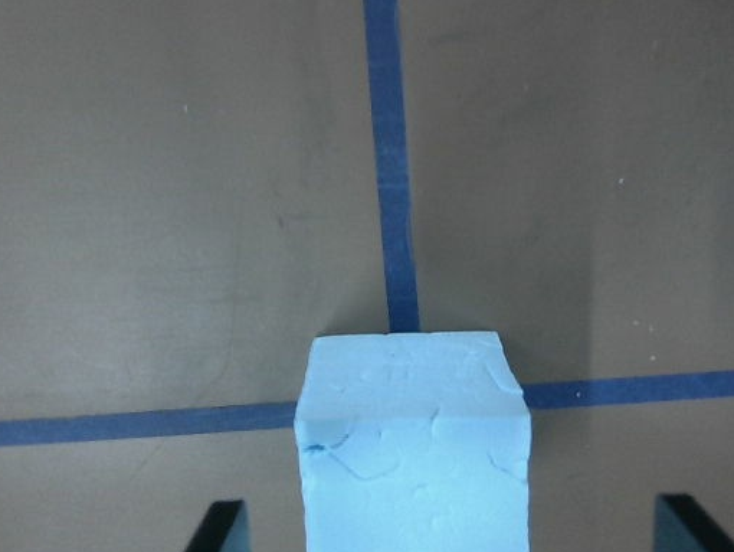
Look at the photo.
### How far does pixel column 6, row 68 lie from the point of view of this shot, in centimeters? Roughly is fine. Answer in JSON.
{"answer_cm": 20}

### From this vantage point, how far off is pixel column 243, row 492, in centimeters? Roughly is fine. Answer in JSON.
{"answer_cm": 24}

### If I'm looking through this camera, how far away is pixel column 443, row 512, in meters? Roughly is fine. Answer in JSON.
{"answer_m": 0.17}

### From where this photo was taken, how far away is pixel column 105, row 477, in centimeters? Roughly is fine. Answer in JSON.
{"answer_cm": 24}

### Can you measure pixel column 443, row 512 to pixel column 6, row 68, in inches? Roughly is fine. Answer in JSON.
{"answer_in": 7}

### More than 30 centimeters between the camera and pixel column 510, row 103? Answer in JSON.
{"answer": false}

